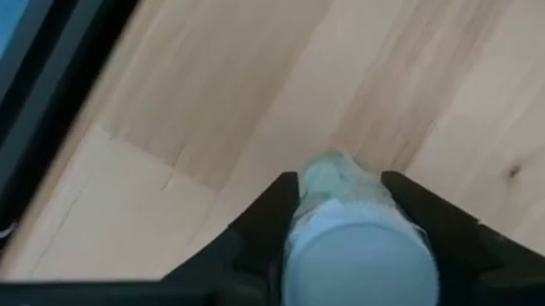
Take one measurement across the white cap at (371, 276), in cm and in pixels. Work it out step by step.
True size ≈ 2.5 cm
Edges: (283, 276), (438, 276)
Size in the image = 438 − 283 = 155 px
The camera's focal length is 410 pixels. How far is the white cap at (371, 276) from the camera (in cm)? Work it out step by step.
Distance from the camera = focal length × true size / size in the image = 410 × 2.5 / 155 = 6.6 cm
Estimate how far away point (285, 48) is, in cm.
12.5
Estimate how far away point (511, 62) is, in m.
0.124
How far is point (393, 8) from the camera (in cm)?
12.3
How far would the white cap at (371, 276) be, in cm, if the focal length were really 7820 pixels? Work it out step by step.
Distance from the camera = focal length × true size / size in the image = 7820 × 2.5 / 155 = 126.1 cm
